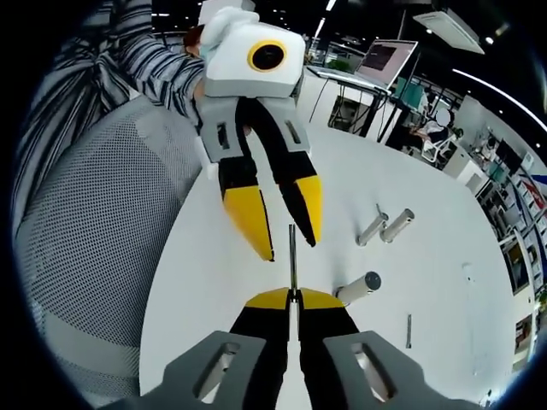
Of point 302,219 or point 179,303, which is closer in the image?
point 302,219

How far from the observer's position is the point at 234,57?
0.282 ft

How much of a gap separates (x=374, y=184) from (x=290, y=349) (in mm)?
341

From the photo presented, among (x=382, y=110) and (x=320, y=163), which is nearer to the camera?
(x=320, y=163)

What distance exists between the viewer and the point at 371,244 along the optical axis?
247 millimetres

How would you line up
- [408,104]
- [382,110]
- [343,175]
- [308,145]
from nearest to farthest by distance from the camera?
[308,145]
[343,175]
[408,104]
[382,110]

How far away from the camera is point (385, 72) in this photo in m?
0.420

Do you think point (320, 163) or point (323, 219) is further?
point (320, 163)

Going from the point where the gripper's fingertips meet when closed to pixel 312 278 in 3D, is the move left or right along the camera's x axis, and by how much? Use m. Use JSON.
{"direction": "right", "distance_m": 0.029}

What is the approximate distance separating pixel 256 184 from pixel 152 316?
0.182 meters

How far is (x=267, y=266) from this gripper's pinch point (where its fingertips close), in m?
0.078

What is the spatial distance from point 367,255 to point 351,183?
155 millimetres

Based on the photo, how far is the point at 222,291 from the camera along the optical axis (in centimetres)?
17.1

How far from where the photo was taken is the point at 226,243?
0.208m

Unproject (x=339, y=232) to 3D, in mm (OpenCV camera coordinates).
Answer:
(79, 33, 251)

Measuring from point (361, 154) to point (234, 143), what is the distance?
40.9 centimetres

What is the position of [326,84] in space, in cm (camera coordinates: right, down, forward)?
(42.8, -128.1, 150.8)

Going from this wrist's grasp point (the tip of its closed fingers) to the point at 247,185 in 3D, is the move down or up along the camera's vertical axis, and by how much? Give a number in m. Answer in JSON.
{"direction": "up", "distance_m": 0.076}

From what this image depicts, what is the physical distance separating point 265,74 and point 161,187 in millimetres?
225

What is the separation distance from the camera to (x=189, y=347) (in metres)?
0.122

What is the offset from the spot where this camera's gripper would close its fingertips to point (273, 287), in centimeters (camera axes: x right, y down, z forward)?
(-1.5, 2.3, 5.9)

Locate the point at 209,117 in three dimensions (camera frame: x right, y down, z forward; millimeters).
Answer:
(-54, -67, 111)

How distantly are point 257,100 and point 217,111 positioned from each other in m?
0.038

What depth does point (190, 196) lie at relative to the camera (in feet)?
0.804

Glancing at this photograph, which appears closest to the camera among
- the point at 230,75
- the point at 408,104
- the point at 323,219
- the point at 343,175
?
the point at 230,75

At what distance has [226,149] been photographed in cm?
10.8

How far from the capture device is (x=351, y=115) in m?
2.137
